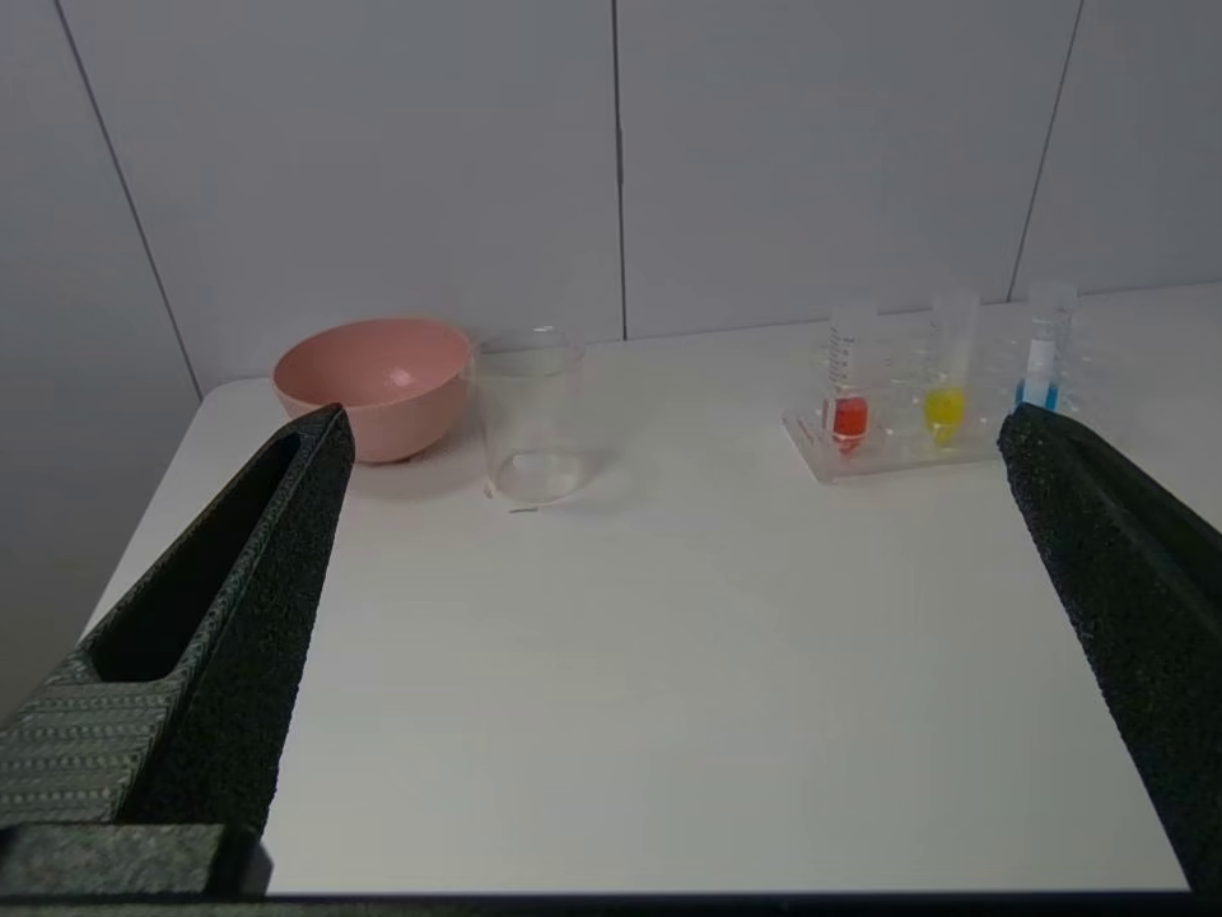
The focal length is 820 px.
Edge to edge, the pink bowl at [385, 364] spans 14 cm.
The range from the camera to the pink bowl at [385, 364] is 67 cm.
